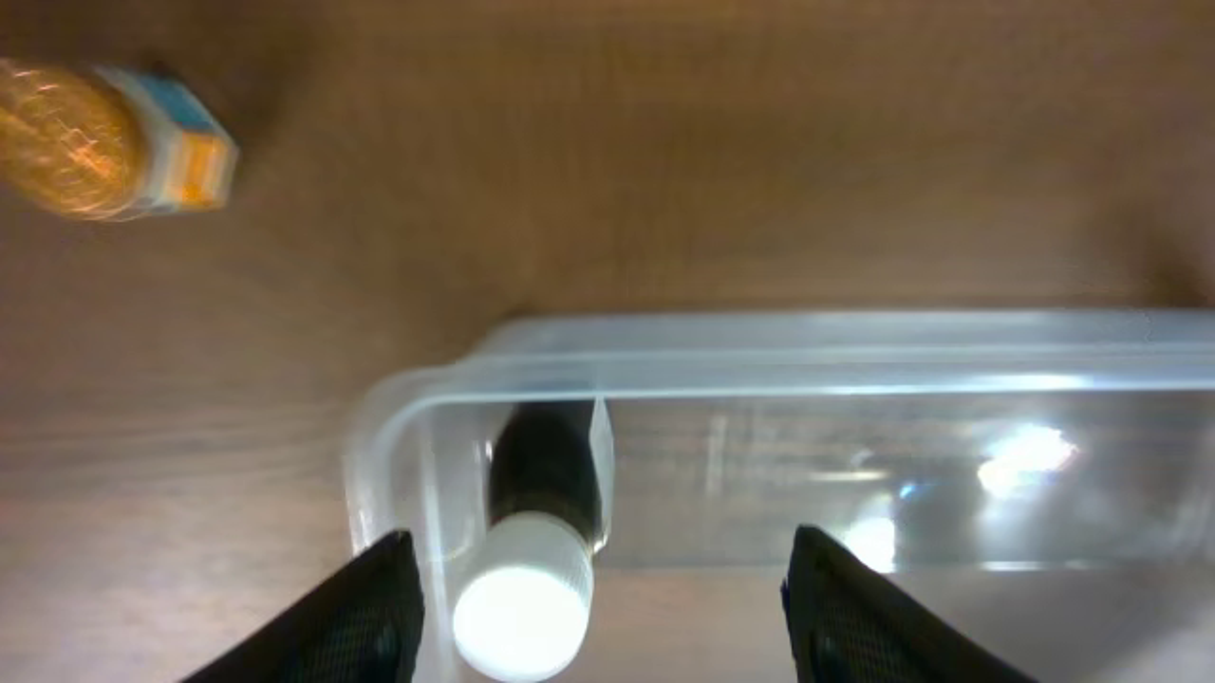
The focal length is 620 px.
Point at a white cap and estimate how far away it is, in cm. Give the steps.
Position in the image: (521, 617)
Edges: (467, 571), (586, 627)
Size in the image = sqrt((586 - 467)^2 + (627 - 571)^2) = 132 px
True size ≈ 3.0 cm
Distance = focal length * true size / size in the image = 620 * 3.0 / 132 = 14.1 cm
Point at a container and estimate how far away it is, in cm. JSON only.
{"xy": [984, 443], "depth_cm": 25.0}
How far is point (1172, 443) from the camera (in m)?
0.251
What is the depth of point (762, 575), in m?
0.266
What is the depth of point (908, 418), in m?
0.248
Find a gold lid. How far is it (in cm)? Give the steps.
Position in the image: (69, 129)
Edges: (72, 73), (72, 215)
Size in the image = 215 - 73 = 142 px
True size ≈ 3.9 cm
Distance = focal length * true size / size in the image = 620 * 3.9 / 142 = 17.0 cm
